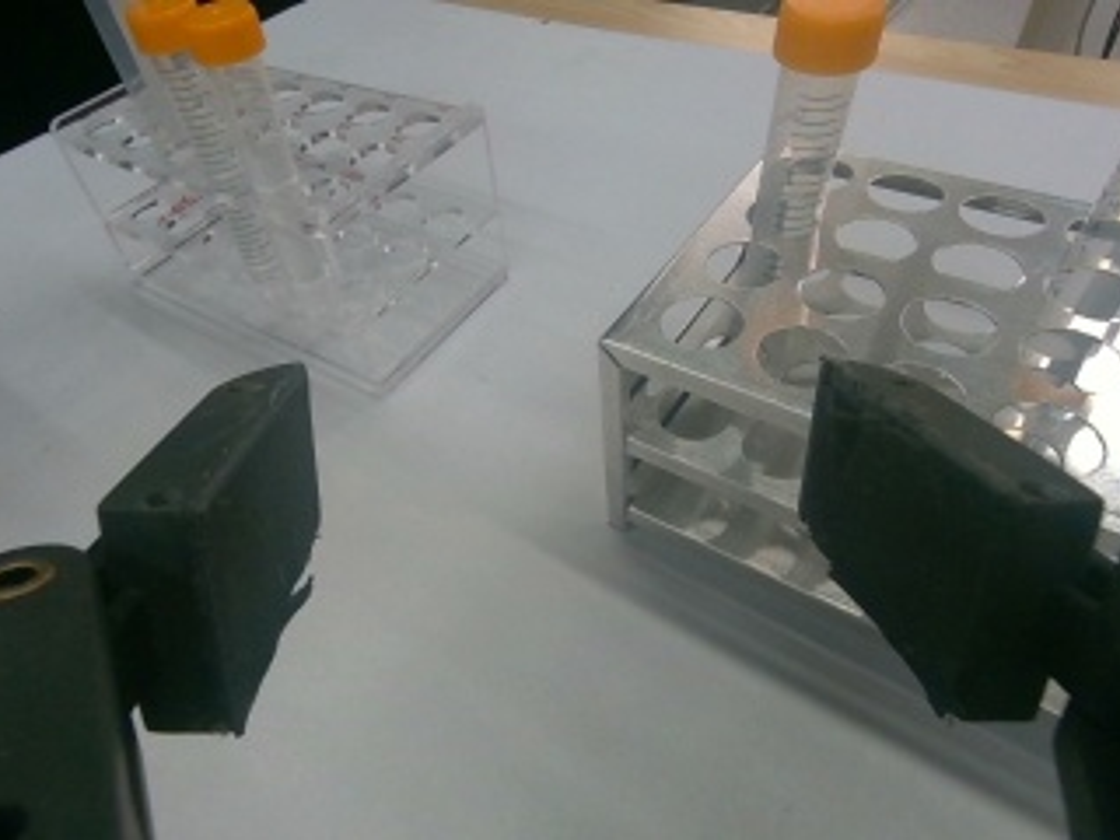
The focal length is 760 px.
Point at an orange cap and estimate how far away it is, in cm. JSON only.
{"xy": [824, 40], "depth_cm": 15.1}
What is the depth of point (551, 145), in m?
0.383
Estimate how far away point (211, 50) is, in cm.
20.9
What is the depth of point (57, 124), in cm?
29.9
